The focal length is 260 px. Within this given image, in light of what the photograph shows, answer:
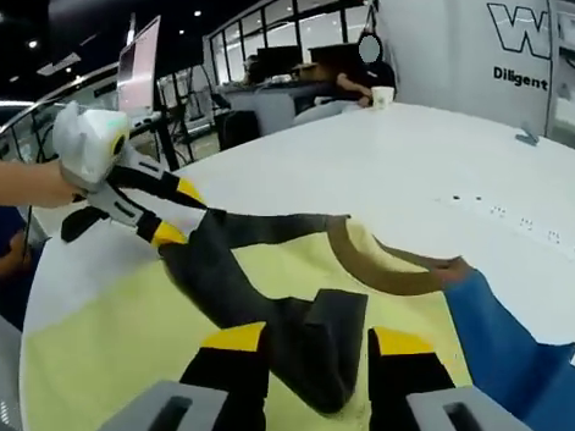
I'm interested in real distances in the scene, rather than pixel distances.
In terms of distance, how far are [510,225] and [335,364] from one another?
259 mm

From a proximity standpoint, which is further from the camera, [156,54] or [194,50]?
[194,50]

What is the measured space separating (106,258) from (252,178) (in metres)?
0.27

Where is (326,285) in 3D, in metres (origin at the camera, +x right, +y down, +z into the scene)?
(0.031, 0.057, 0.205)

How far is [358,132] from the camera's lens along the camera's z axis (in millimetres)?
572

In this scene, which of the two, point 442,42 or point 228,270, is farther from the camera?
point 442,42

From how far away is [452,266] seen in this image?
184mm

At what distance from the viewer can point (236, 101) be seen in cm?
258.4

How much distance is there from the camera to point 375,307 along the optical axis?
0.578 ft

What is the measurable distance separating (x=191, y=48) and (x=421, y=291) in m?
2.74

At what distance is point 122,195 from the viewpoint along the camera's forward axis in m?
0.25

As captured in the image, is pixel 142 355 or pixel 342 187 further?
pixel 342 187

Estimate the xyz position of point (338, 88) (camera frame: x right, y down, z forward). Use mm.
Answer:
(392, -1011, 1852)

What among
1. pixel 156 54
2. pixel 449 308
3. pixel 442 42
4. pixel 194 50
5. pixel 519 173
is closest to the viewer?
pixel 449 308

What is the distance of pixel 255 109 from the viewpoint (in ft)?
7.70

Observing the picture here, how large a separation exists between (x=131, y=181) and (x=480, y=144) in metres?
0.63

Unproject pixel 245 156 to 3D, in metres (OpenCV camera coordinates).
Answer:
(-0.089, -0.123, 0.532)

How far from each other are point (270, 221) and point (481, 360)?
9.53 inches

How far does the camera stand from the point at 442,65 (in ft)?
5.41

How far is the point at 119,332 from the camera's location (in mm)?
187

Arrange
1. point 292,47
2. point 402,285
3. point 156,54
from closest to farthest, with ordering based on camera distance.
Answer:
point 402,285, point 156,54, point 292,47

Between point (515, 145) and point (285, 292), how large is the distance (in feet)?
2.01

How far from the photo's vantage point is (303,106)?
199.8 centimetres
